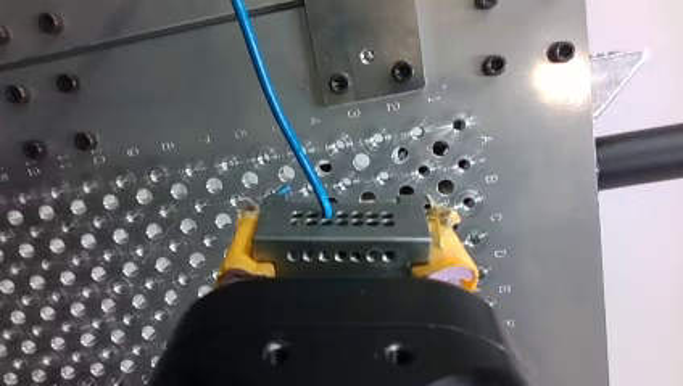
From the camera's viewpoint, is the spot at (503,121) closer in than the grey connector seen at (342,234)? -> No
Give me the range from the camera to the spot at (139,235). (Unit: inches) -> 10.7 inches
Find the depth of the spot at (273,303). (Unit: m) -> 0.083 meters
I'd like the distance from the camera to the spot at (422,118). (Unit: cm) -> 23.9 centimeters
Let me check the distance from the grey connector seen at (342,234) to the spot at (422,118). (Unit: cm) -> 13.8 centimeters
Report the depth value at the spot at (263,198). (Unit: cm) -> 25.9 centimeters
